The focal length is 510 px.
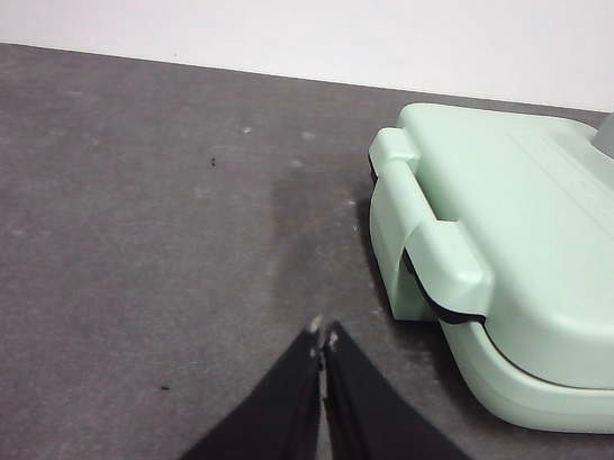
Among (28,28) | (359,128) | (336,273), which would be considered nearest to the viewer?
(336,273)

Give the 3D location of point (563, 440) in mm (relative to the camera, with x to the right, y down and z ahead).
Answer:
(129, 105, 256)

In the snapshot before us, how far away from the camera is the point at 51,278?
11.94 inches

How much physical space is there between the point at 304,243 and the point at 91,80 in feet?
1.196

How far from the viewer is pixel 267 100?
60.5cm

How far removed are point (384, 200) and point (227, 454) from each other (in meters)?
0.263

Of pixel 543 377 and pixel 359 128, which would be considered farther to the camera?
pixel 359 128

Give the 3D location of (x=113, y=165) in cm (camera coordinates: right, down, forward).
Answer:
(-15.8, -5.3, 42.3)

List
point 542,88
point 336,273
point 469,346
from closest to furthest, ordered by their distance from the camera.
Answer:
point 469,346, point 336,273, point 542,88

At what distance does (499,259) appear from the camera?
23.1cm

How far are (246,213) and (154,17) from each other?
37.6cm

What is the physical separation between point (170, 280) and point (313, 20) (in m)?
0.464

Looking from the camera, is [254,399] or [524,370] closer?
[254,399]

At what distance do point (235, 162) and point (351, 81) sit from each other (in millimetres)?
311

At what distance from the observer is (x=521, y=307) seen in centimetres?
21.0

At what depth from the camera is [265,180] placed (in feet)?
1.443

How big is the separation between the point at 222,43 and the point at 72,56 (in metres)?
0.183

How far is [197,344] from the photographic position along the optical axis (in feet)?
0.910

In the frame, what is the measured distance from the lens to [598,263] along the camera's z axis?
23.2 centimetres

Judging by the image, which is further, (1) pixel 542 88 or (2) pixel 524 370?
(1) pixel 542 88

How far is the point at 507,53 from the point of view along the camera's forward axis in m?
0.703

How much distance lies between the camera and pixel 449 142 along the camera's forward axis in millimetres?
334

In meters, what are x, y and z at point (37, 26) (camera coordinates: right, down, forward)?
(-0.327, -0.248, 0.629)
